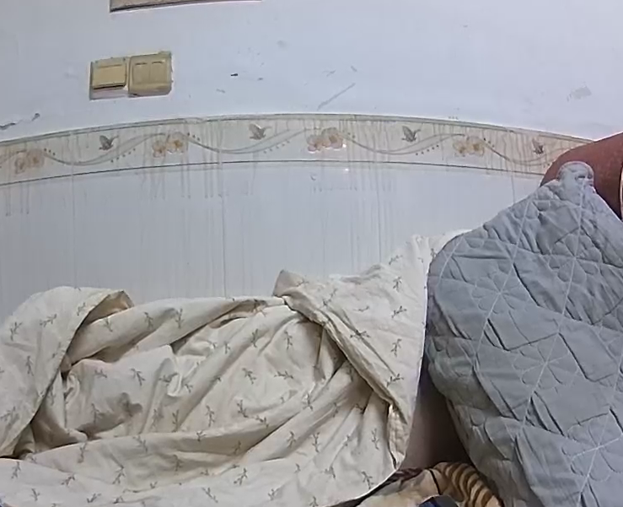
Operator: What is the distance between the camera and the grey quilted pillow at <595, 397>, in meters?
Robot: 0.496 m.
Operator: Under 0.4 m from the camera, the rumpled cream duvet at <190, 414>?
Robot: No.
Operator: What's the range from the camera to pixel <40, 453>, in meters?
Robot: 0.556 m.
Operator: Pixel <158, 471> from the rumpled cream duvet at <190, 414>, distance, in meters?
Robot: 0.088 m.
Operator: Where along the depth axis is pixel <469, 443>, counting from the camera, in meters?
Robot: 0.559 m.
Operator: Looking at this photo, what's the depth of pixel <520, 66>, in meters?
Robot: 1.052 m.
